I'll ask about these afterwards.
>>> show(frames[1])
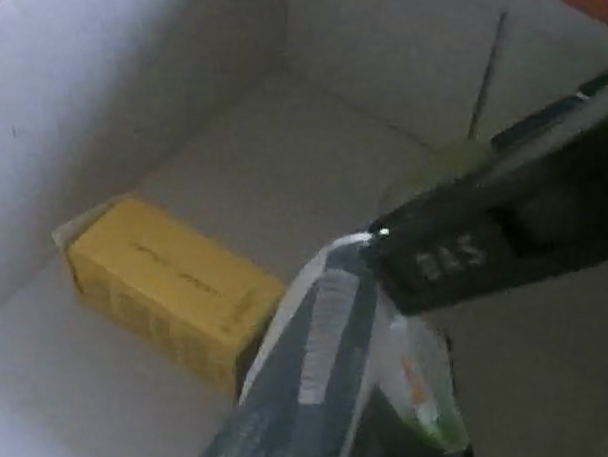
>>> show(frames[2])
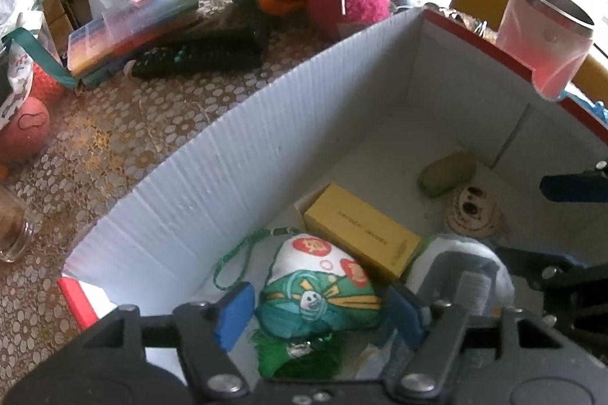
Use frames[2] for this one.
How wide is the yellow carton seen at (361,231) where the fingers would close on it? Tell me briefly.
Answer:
The width of the yellow carton seen at (361,231) is 33 millimetres.
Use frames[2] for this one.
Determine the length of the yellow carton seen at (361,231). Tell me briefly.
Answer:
The longest side of the yellow carton seen at (361,231) is approximately 72 millimetres.
